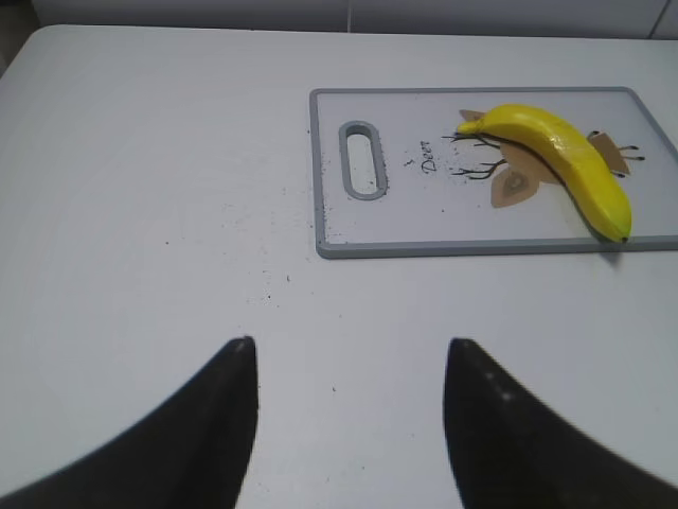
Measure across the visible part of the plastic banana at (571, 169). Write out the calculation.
Actual span ~ 16.2 cm
Edges: (489, 111), (630, 211)
Span in pixels = sqrt((630 - 489)**2 + (211 - 111)**2) = 173 px
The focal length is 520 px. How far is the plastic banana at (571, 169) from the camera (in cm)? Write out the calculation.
Depth = focal length * actual span / span in pixels = 520 * 16.2 / 173 = 48.7 cm
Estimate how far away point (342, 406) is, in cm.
34.8
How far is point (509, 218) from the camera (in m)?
0.457
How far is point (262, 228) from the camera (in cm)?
44.4
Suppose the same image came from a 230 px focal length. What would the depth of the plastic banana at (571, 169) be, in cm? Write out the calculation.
Depth = focal length * actual span / span in pixels = 230 * 16.2 / 173 = 21.5 cm
